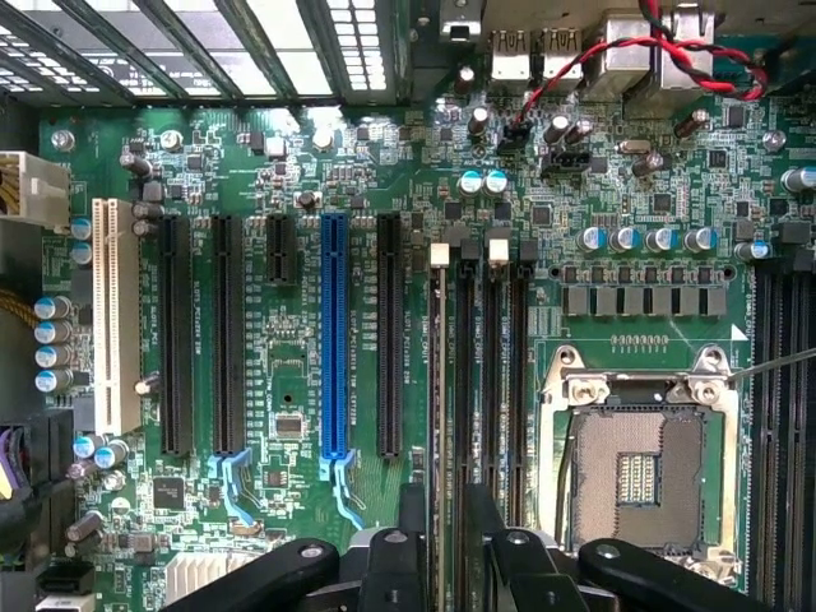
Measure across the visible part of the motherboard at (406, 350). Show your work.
Real size: about 26.8 cm
Edge pixels: (48, 353), (753, 348)
Size in the image = sqrt((753 - 48)^2 + (353 - 348)^2) = 705 px
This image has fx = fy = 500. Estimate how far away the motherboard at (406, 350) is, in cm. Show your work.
Distance = focal length * real size / size in the image = 500 * 26.8 / 705 = 19.0 cm
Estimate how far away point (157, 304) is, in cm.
19.2
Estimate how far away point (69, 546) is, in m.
0.18
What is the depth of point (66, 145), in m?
0.19
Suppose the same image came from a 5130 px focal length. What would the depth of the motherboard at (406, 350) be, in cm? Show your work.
Distance = focal length * real size / size in the image = 5130 * 26.8 / 705 = 195.0 cm
